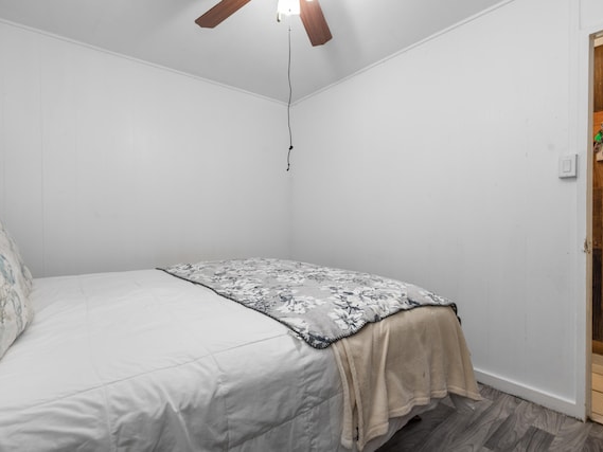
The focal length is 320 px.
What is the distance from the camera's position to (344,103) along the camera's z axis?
2.97 meters

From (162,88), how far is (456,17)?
7.54ft

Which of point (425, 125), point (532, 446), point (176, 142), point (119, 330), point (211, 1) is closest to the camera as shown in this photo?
point (119, 330)

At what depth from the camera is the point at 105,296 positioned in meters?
1.48

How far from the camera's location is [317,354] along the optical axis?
1.04 metres

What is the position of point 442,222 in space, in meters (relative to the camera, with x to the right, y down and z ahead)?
(0.99, -0.02, 2.27)

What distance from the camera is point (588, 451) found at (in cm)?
147

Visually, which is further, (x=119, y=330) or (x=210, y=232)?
(x=210, y=232)

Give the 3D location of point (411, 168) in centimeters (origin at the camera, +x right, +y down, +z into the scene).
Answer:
(84, -44, 245)

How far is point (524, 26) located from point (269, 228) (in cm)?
256

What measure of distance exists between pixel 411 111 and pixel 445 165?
516 millimetres

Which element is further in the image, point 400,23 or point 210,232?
point 210,232

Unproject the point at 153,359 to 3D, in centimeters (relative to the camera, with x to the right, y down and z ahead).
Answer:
(-41, 37, 86)

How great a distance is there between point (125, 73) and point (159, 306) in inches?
83.8

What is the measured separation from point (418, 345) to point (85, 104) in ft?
8.94

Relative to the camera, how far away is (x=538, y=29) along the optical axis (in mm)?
1829

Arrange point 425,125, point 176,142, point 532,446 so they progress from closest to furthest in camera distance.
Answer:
point 532,446 → point 425,125 → point 176,142

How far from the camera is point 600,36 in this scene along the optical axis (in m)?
1.66

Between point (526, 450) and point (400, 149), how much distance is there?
6.40 ft

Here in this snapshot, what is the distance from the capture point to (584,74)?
65.8 inches

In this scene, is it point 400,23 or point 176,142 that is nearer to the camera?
point 400,23

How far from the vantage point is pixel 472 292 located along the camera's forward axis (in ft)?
6.99

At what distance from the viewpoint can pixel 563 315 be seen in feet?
5.81
